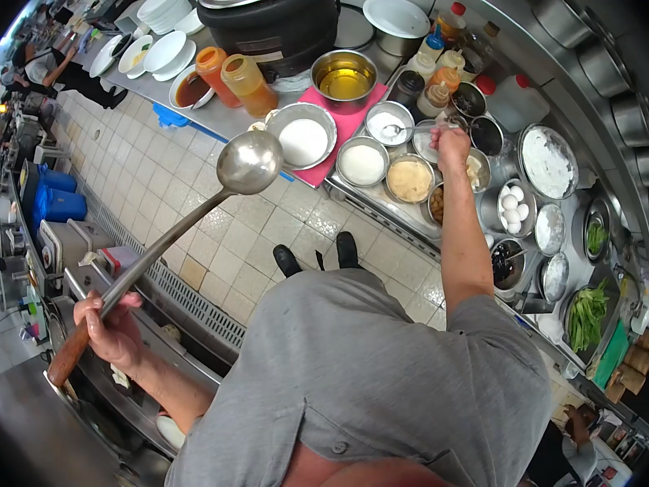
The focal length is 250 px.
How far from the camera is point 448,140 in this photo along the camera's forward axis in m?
0.44

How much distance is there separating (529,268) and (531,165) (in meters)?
0.37

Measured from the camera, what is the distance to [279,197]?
5.158 ft

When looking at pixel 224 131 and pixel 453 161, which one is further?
pixel 224 131

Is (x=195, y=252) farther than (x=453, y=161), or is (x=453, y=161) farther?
(x=195, y=252)

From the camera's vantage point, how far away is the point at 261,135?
15.72 inches

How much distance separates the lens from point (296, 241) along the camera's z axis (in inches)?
63.37

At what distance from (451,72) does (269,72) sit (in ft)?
1.49

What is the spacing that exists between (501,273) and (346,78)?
0.73m

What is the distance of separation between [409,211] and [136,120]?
2.81 metres

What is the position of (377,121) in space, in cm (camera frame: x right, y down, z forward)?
(14.0, -32.2, 59.4)

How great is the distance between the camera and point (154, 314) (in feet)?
5.57

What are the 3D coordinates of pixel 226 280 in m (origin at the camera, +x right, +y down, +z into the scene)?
(-0.701, 0.269, 1.689)

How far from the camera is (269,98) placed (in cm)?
55.6

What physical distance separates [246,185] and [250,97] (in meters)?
0.30

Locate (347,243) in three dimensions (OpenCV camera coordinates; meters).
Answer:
(0.141, 0.000, 1.527)

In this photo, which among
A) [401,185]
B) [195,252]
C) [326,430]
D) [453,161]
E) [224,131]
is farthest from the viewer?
[195,252]

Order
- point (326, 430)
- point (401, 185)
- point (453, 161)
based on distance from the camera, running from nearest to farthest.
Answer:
1. point (326, 430)
2. point (453, 161)
3. point (401, 185)

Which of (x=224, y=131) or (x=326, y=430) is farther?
(x=224, y=131)

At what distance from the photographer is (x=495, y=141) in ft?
1.77

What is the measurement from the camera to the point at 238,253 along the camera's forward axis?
164.9 cm

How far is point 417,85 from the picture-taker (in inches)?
17.65

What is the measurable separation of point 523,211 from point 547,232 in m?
0.21
